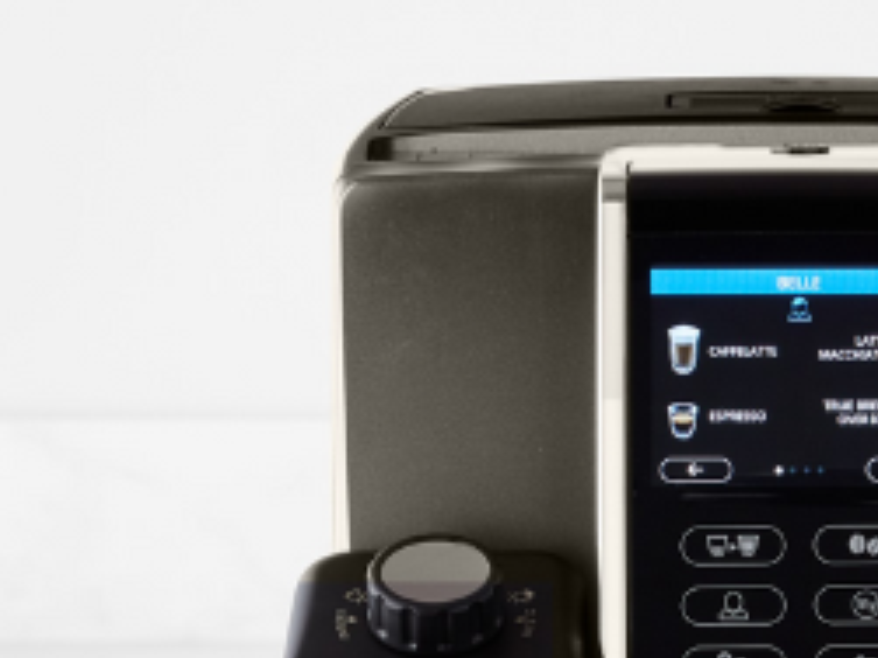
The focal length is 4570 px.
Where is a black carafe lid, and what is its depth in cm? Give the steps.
Location: (435, 649)
Endpoints: (285, 656), (582, 642)
Apparent size = √((582 − 285)² + (656 − 642)²) = 297 px
Real size ≈ 7.0 cm
Depth = focal length × real size / apparent size = 4570 × 7.0 / 297 = 107.7 cm
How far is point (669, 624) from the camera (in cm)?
113.0
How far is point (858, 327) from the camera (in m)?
1.13
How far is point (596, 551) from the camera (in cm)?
116.1
